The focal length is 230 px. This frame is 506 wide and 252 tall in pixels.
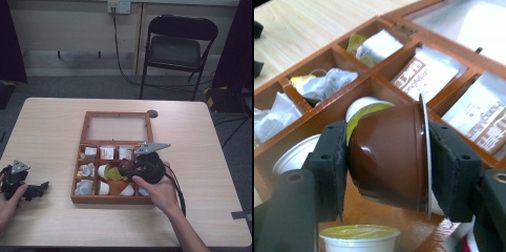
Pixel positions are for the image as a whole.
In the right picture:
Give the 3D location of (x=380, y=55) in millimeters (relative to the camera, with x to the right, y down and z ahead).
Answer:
(0, -70, 226)

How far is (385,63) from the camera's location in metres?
0.212

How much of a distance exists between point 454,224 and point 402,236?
5.7cm

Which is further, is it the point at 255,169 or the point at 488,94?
the point at 488,94

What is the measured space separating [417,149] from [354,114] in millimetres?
106

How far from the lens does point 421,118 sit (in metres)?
0.092

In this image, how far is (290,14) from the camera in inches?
15.26

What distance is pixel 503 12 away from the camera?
12.14 inches

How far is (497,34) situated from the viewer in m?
0.288

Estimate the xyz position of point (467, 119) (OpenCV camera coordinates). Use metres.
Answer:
(0.067, -0.005, 0.179)

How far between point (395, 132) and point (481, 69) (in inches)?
5.34

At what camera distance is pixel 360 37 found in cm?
24.7

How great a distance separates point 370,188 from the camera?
0.300ft

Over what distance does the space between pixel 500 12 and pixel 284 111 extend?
0.301 metres

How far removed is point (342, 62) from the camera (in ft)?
0.758

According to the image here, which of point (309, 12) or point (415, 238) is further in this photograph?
point (309, 12)

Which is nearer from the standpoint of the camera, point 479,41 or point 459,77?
point 459,77

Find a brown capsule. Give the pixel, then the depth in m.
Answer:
(391, 157), 0.087 m
